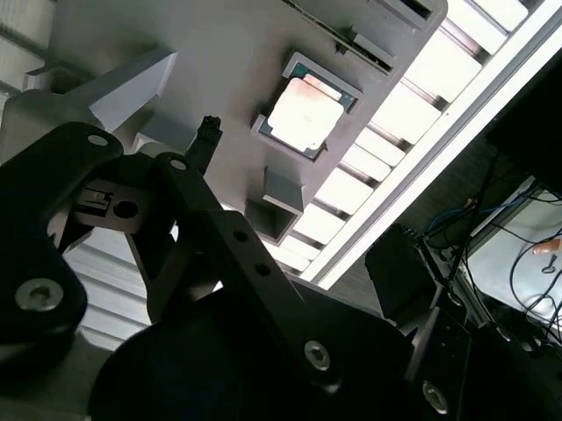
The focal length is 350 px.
(1) Estimate depth: the point at (379, 180). Measure in cm. Round it. Return JSON.
Solution: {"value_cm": 29}
(2) Would you say the point at (369, 192) or the point at (39, 283) is farther from the camera? Return JSON.
Solution: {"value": "point at (369, 192)"}
(3) Compute the depth of the point at (311, 327) in camera coordinates. Measure in cm. Round it. Return JSON.
Solution: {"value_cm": 7}
(4) the depth at the point at (110, 39)? Measure in cm. Round it. Return JSON.
Solution: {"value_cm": 23}
(5) From this vantage point, how far off is the point at (234, 54)? Measure in cm. Round it. Return JSON.
Solution: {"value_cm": 23}
(6) Give me the depth of the point at (462, 71). Measure in cm. Round it. Return JSON.
Solution: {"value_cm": 25}
